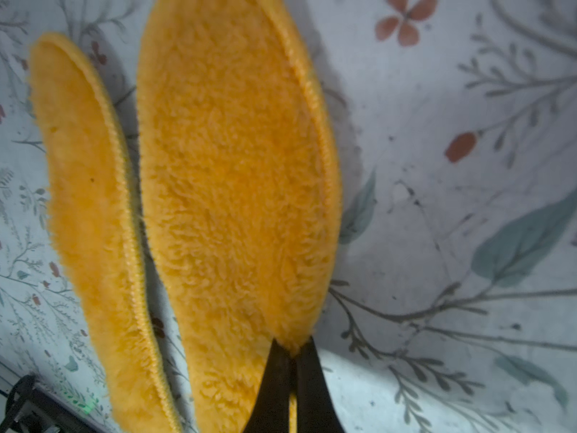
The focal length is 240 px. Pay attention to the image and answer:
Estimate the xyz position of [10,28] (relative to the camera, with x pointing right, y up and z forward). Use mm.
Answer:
(-149, 94, 131)

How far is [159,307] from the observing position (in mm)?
141

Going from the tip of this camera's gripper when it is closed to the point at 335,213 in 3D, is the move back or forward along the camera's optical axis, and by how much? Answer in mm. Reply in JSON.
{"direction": "back", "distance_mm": 18}

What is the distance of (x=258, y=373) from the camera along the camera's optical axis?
0.338 ft

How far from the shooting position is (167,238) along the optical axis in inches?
4.02

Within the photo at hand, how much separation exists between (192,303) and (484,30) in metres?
0.129

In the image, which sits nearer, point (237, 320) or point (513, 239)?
point (513, 239)

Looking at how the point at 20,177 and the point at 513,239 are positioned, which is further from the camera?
the point at 20,177

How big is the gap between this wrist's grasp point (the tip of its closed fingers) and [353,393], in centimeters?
3.3

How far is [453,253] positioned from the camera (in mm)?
73

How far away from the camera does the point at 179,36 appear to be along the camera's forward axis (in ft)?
0.266

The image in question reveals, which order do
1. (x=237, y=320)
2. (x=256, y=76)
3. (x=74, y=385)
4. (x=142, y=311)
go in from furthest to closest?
(x=74, y=385), (x=142, y=311), (x=237, y=320), (x=256, y=76)

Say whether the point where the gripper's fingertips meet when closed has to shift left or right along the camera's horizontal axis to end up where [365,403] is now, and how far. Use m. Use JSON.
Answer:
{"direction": "right", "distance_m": 0.029}

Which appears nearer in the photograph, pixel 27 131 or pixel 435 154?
pixel 435 154

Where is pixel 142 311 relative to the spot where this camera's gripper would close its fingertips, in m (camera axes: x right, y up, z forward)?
(-0.075, 0.005, 0.028)

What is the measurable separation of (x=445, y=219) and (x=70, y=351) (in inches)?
11.40

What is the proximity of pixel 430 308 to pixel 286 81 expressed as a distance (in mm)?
83

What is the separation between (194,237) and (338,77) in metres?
0.076

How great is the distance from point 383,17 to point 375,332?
95 millimetres

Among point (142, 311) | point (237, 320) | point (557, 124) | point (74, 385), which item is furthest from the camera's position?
point (74, 385)

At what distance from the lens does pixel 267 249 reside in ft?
0.298

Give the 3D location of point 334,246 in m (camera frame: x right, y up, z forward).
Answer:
(0.016, -0.009, 0.082)

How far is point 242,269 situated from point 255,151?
0.043 m

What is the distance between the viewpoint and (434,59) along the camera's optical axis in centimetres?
6.3

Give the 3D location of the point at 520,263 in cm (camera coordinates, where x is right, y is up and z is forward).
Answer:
(6.5, -1.2, 6.7)

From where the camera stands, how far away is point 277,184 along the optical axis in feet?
0.275

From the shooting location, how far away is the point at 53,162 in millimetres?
124
